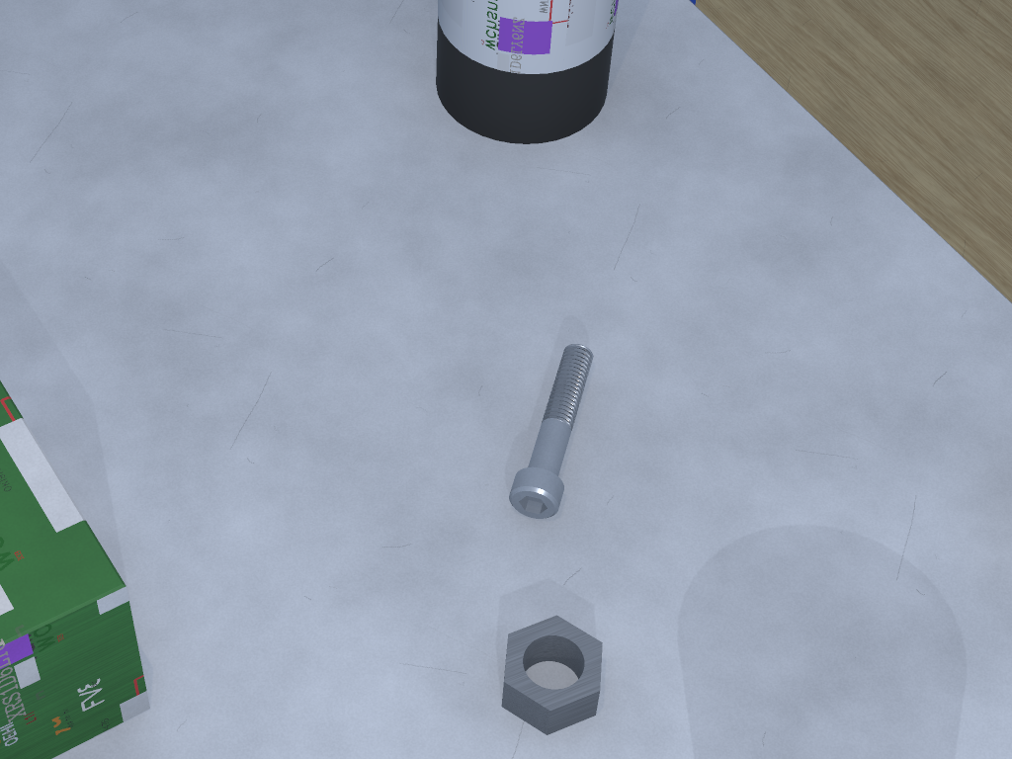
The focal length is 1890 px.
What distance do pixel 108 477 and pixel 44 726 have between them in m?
0.116

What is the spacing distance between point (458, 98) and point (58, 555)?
1.022 ft

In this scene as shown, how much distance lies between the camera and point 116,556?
0.670m

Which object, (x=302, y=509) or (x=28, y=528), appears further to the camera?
(x=302, y=509)

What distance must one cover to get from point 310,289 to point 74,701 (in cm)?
21.4

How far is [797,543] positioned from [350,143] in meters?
0.264

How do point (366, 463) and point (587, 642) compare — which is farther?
point (366, 463)

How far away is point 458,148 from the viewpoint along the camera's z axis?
808mm

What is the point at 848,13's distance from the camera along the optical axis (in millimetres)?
2336

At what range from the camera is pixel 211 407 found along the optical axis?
714mm

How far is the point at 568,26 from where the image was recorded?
765 mm

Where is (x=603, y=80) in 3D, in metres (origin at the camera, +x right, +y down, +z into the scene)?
(0.042, -0.129, 0.812)

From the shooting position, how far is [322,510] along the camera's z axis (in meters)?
0.687

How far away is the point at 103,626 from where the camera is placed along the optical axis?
58.1 cm

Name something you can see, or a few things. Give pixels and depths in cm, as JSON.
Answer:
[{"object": "bolt", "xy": [552, 439], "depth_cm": 69.3}]

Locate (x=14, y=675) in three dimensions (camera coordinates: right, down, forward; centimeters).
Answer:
(-14.9, 9.0, 57.2)

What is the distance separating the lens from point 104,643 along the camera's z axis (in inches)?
23.17

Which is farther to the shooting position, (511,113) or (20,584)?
(511,113)
